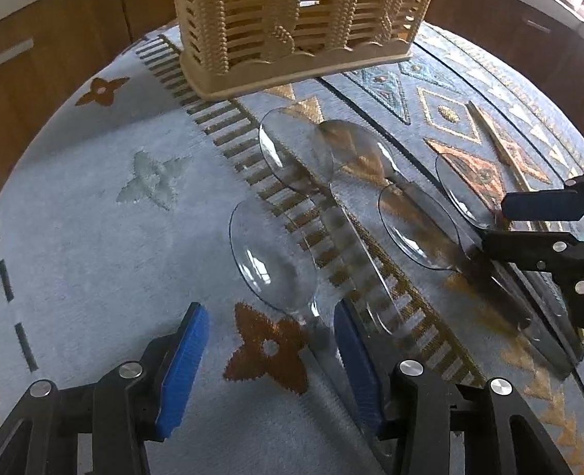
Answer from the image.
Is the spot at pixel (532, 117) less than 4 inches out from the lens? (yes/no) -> No
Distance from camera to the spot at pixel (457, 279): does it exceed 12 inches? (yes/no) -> No
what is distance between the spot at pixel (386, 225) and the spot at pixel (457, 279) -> Approx. 1.9 inches
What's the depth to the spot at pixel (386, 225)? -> Approx. 6.1 inches
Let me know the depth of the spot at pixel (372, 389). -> Approx. 3.0 inches
